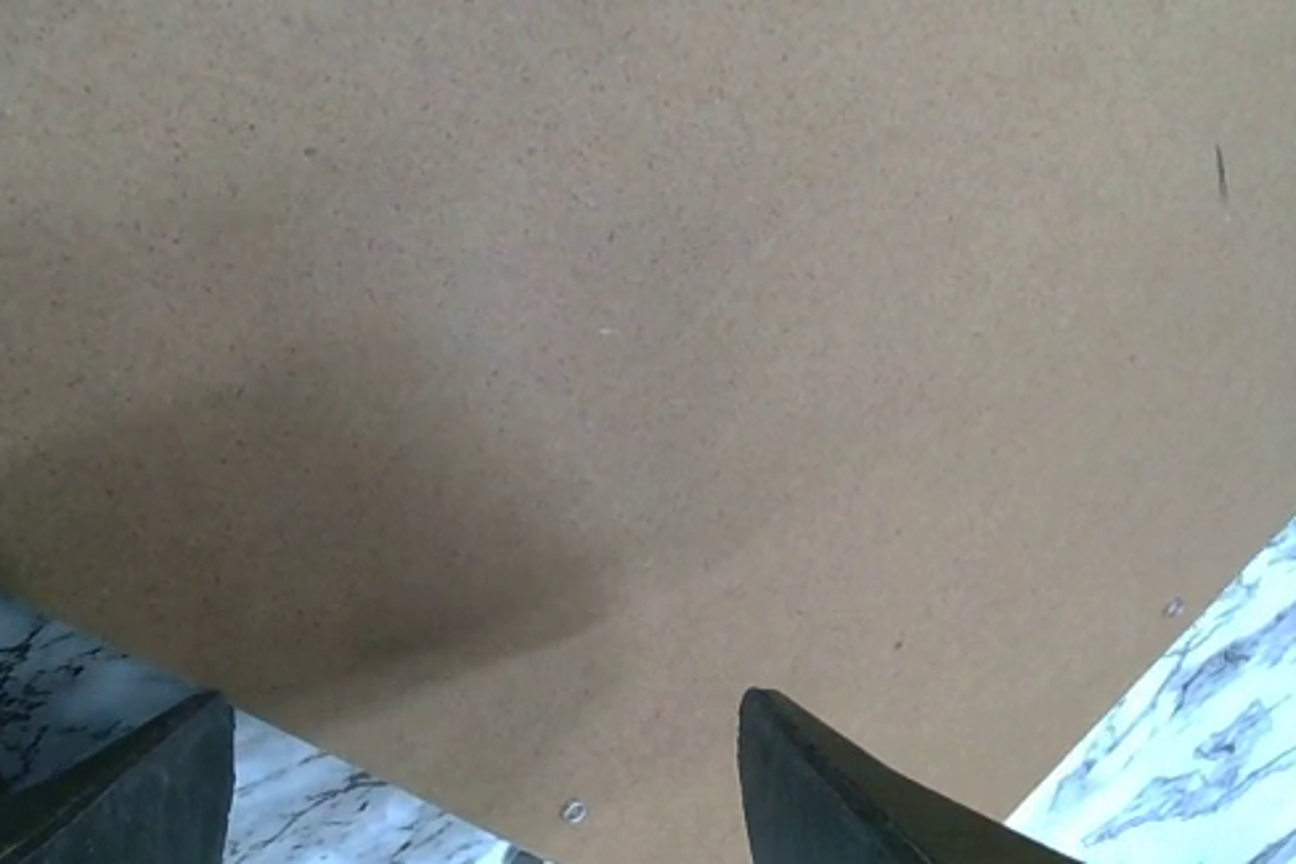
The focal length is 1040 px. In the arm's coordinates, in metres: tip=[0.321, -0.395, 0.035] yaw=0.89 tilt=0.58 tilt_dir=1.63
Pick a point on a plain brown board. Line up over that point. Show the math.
Plain brown board: at (491, 348)
Where the gripper would land: (451, 664)
Offset right in the image ≈ 0.007 m
Offset up in the image ≈ 0.049 m
Image right, in the arm's axes = (cos(yaw), sin(yaw)) = (cos(0.89), sin(0.89)) = (0.629, 0.777)
Image up, in the arm's axes = (-sin(yaw), cos(yaw)) = (-0.777, 0.629)
Move = offset right × image right + offset up × image up = 0.007 × (0.629, 0.777) + 0.049 × (-0.777, 0.629) = (-0.034, 0.036) m
Target = tip + move = (0.321, -0.395) + (-0.034, 0.036) = (0.287, -0.359) m
Length of the move = √((-0.034)² + 0.036²) = 0.050 m
Already lined up (within 0.02 m)? 0.050 ≥ 0.02, so no
